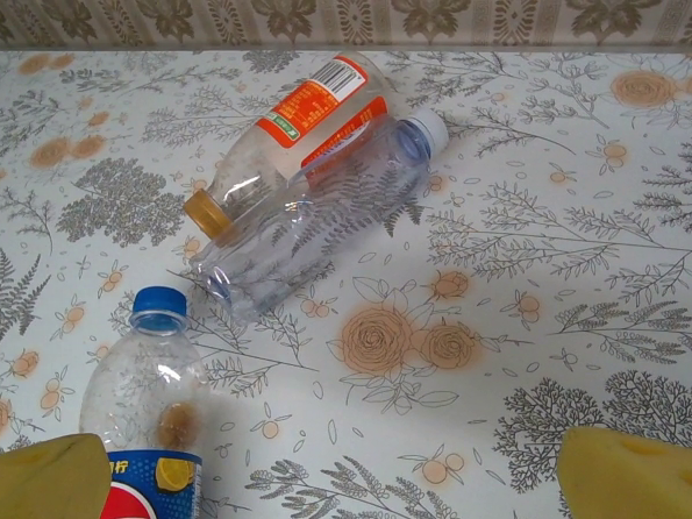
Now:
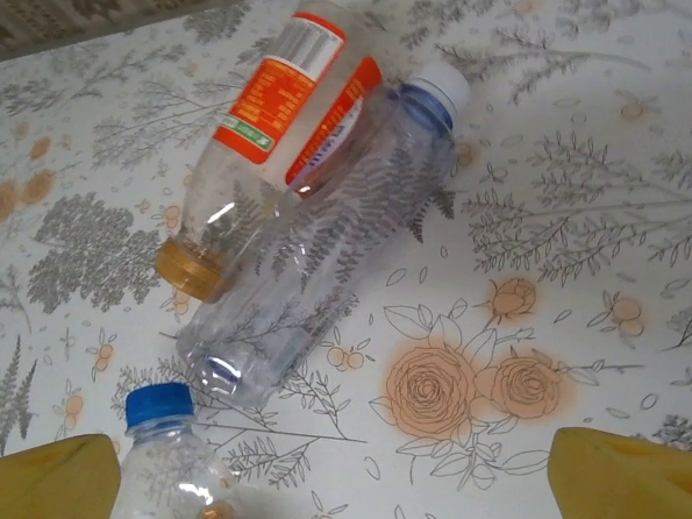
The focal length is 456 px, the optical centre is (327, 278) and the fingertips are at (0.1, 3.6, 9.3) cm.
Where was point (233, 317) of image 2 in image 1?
[232, 264]
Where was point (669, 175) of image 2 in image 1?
[574, 222]
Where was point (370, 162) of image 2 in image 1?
[365, 176]
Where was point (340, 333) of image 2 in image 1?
[315, 290]
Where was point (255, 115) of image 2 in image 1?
[291, 114]
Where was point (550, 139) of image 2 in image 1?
[499, 184]
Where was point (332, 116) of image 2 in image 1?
[345, 130]
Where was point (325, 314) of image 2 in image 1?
[306, 275]
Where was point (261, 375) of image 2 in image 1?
[244, 311]
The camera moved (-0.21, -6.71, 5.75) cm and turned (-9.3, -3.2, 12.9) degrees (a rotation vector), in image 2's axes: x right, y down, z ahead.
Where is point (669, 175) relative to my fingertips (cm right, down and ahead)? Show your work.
Match in image 1: (574, 222)
Lens distortion: small
Without the rotation = (574, 222) rotated by (9.3, 3.2, -12.9) degrees = (591, 80)
Disparity in y = 80 - 175 = -95 px
Pixels from centre = 80 - 278 = -198 px
Depth = (focal length × move down - pixels from centre × move ahead) / disparity = (456 × (-6.71) - (-198) × 5.75) / (-95) = (-3059.76 - (-1138.5)) / (-95) = -1921.26 / (-95) = 20.2 cm
Right of the camera ≈ 15.4 cm
Down from the camera ≈ -4.7 cm
Offset = (right, down, depth) - fingertips = (15.4, -4.7, 20.2) - (0.1, 3.6, 9.3) = (15.3, -8.3, 10.9) cm
Between the fingers? no
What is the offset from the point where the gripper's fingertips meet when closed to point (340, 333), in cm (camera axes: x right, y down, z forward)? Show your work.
Match in image 1: (315, 290)
Lens distortion: small
Without the rotation = (315, 290) rotated by (9.3, 3.2, -12.9) degrees = (335, 216)
Disparity in y = 216 - 333 = -117 px
Pixels from centre = 216 - 278 = -62 px
Depth = (focal length × move down - pixels from centre × move ahead) / disparity = (456 × (-6.71) - (-62) × 5.75) / (-117) = (-3059.76 - (-356.5)) / (-117) = -2703.26 / (-117) = 23.1 cm
Right of the camera = (x - centre x) × depth / focal length = (340 - 327) × 23.1 / 456 = 0.7 cm
Down from the camera = (y - centre y) × depth / focal length = (333 - 278) × 23.1 / 456 = 2.8 cm
Offset = (right, down, depth) - fingertips = (0.7, 2.8, 23.1) - (0.1, 3.6, 9.3) = (0.6, -0.8, 13.8) cm
Between the fingers? no
